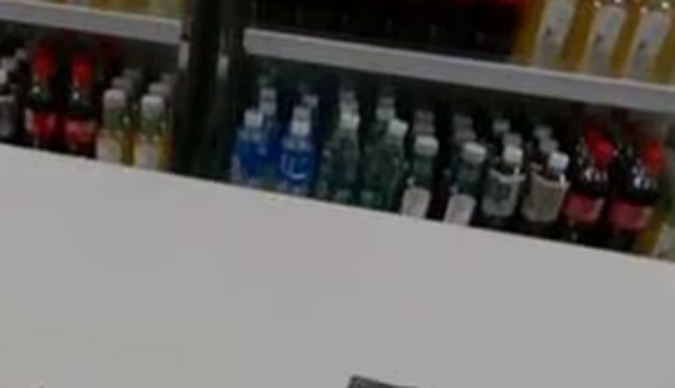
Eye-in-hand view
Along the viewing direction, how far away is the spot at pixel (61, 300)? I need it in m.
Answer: 0.449
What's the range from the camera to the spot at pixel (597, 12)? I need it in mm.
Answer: 1303
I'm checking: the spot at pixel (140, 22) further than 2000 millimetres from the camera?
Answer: No
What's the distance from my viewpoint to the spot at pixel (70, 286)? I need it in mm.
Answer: 463
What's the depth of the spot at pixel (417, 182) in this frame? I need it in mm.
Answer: 1402
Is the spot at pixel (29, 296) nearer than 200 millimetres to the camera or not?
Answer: No
